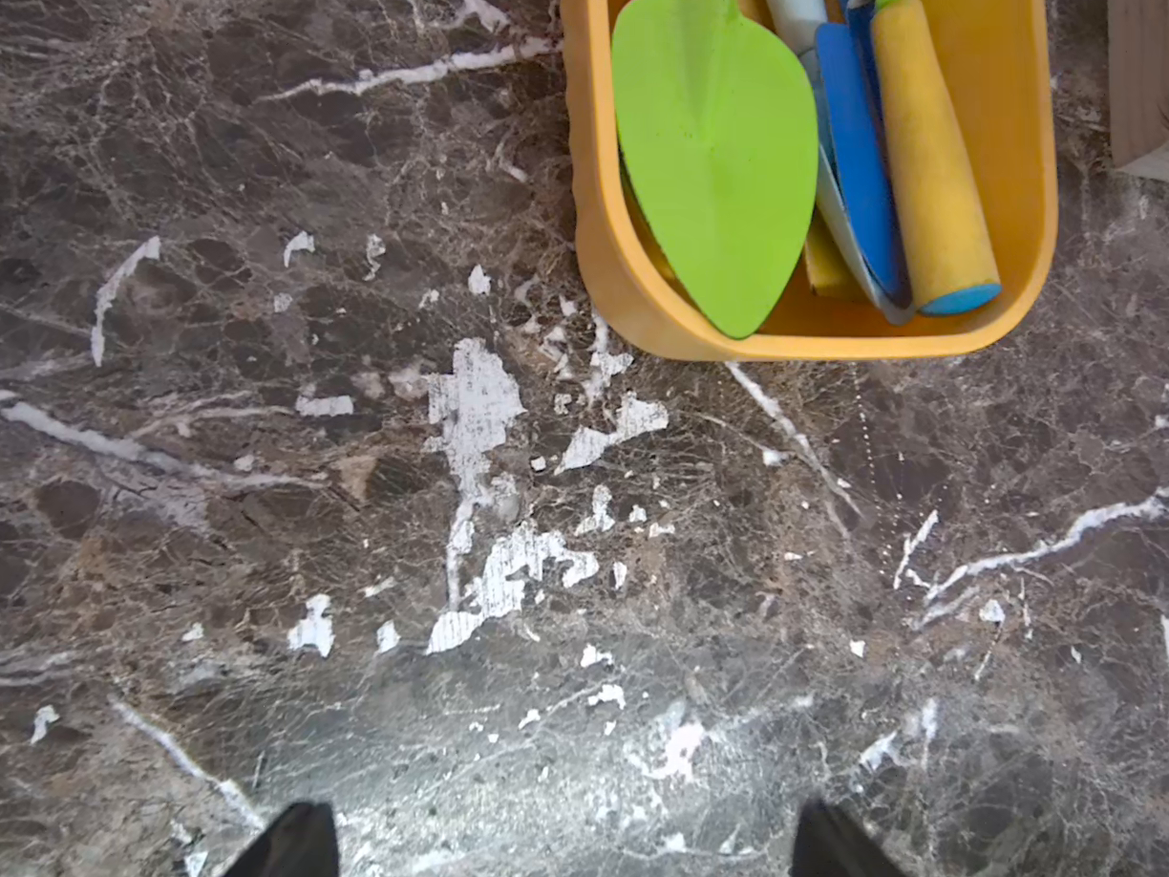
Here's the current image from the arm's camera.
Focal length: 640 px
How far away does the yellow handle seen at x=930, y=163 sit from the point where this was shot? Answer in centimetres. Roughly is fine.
Roughly 22 centimetres.
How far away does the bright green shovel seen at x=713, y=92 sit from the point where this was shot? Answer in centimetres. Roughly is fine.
Roughly 21 centimetres.
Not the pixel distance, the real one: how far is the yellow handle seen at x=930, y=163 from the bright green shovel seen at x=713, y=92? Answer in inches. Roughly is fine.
The distance is about 3 inches.
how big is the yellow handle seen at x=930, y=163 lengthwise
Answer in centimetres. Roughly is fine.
It comes to about 10 centimetres.
